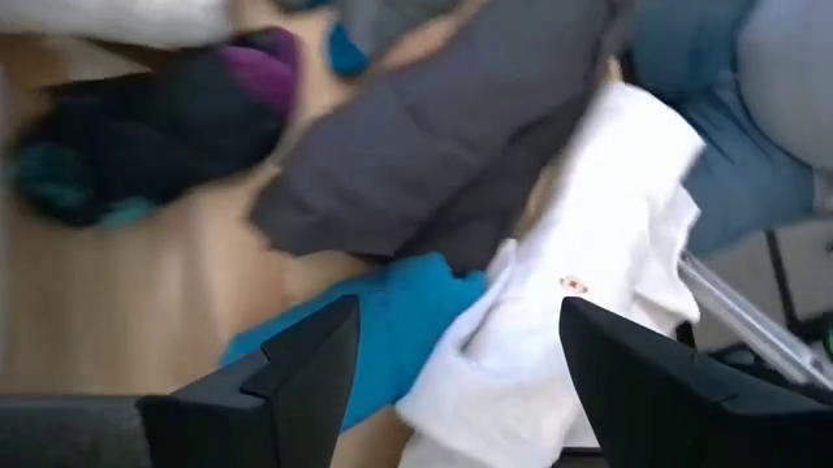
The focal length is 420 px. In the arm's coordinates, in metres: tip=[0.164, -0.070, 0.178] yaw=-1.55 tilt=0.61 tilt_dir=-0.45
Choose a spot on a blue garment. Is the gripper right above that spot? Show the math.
Blue garment: at (379, 326)
Where the gripper would land: (372, 315)
Error right in the image ~ 0.004 m
Error up in the image ~ -0.006 m
Image right, in the arm's axes = (cos(yaw), sin(yaw)) = (cos(-1.55), sin(-1.55)) = (0.021, -1.000)
Image up, in the arm's axes = (-sin(yaw), cos(yaw)) = (1.000, 0.021)
Move = error right * image right + error up * image up = 0.004 * (0.021, -1.000) + (-0.006) * (1.000, 0.021) = (-0.006, -0.004) m
New position = tip + move = (0.164, -0.070) + (-0.006, -0.004) = (0.158, -0.074) m
Distance to move = sqrt((-0.006)**2 + (-0.004)**2) = 0.007 m
Lined up (within 0.02 m)? 0.007 < 0.02, so yes
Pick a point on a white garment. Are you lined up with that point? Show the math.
White garment: at (552, 255)
Where the gripper would land: (372, 315)
Error right in the image ~ 0.110 m
Error up in the image ~ 0.036 m
Image right, in the arm's axes = (cos(yaw), sin(yaw)) = (cos(-1.55), sin(-1.55)) = (0.021, -1.000)
Image up, in the arm's axes = (-sin(yaw), cos(yaw)) = (1.000, 0.021)
Move = error right * image right + error up * image up = 0.110 * (0.021, -1.000) + 0.036 * (1.000, 0.021) = (0.038, -0.109) m
New position = tip + move = (0.164, -0.070) + (0.038, -0.109) = (0.202, -0.179) m
Distance to move = sqrt(0.038**2 + (-0.109)**2) = 0.115 m
Lined up (within 0.02 m)? 0.115 >= 0.02, so no
